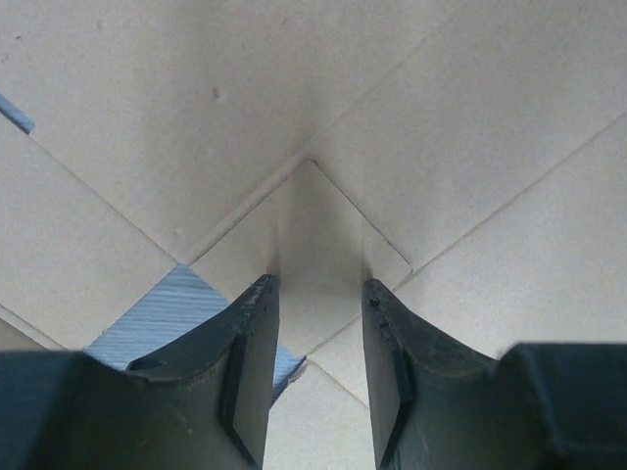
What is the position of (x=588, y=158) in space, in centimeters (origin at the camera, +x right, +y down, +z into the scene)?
(9.0, -2.5, 13.5)

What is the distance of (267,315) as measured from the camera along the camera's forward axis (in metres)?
0.121

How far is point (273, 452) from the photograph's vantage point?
0.187 meters

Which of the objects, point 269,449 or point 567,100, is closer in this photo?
point 567,100

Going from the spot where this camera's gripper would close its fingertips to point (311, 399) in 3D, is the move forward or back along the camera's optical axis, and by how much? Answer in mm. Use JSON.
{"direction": "forward", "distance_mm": 30}

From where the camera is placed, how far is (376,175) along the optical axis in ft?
0.449

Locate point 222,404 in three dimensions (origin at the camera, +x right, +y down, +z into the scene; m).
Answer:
(-0.015, 0.028, 0.070)

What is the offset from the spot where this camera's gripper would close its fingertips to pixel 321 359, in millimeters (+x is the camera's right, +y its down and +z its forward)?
(1, 32, 21)

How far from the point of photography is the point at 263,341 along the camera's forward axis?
0.363 feet

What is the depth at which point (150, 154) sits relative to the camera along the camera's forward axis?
5.26 inches

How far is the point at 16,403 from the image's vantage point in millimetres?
32

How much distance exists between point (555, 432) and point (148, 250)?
0.457 feet

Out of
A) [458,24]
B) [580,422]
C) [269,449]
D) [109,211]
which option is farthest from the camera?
[269,449]

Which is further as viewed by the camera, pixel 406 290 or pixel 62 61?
pixel 406 290

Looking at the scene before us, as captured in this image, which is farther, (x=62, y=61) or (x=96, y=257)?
(x=96, y=257)

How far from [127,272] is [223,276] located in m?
0.034

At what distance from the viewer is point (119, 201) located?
14.0 centimetres

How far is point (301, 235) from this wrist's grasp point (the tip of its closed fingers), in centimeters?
2.0

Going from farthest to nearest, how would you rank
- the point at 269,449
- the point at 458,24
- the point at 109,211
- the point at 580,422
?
the point at 269,449
the point at 109,211
the point at 458,24
the point at 580,422

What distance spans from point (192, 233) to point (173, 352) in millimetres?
68

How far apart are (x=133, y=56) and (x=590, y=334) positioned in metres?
0.193

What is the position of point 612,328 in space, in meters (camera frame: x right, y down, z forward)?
(0.121, 0.038, 0.166)

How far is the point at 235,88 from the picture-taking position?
0.413 feet

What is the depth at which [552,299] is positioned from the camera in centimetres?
15.7

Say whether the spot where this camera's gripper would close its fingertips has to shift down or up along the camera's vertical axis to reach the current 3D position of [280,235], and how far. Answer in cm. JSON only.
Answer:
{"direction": "up", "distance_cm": 1.9}

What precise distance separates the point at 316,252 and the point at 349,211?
0.018m
